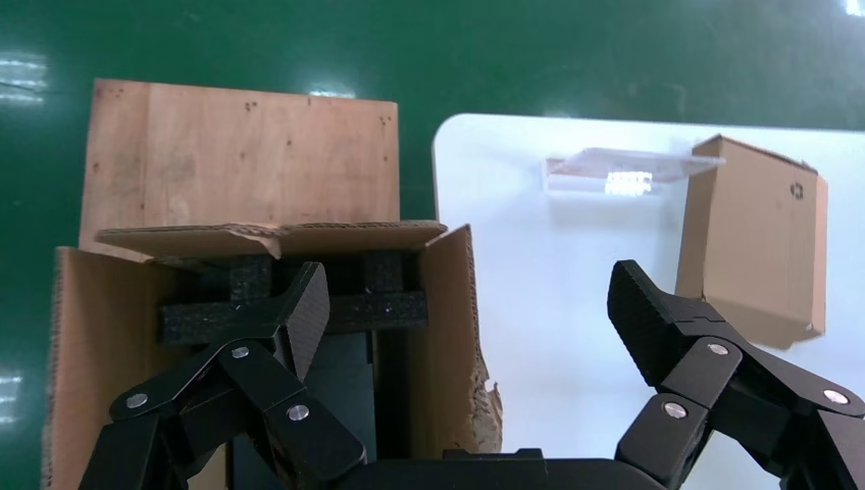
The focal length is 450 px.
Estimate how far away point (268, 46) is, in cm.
56.9
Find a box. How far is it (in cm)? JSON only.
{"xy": [752, 259], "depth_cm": 58.0}
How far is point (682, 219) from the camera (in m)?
0.647
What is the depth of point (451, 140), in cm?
58.9
